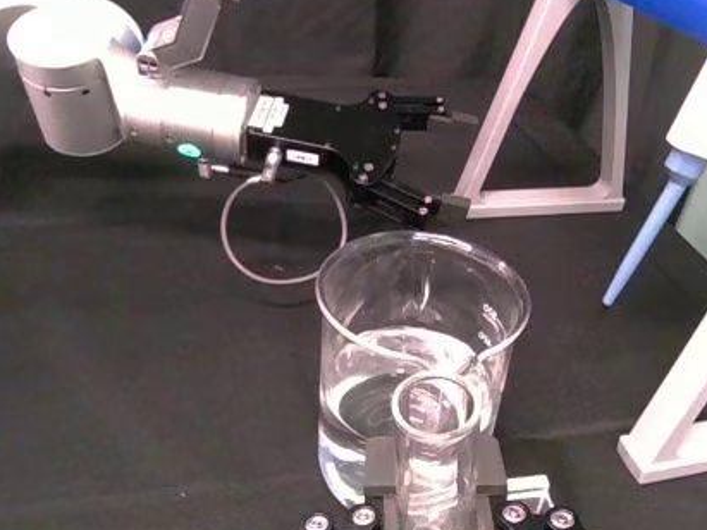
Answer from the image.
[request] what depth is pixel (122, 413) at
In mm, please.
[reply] 395 mm.
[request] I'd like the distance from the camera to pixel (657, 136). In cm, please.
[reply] 95 cm.
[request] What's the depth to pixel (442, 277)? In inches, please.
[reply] 13 in.
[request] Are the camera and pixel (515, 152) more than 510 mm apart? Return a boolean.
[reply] True
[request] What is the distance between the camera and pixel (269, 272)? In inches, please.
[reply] 20 in.
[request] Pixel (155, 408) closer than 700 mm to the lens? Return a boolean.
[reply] True
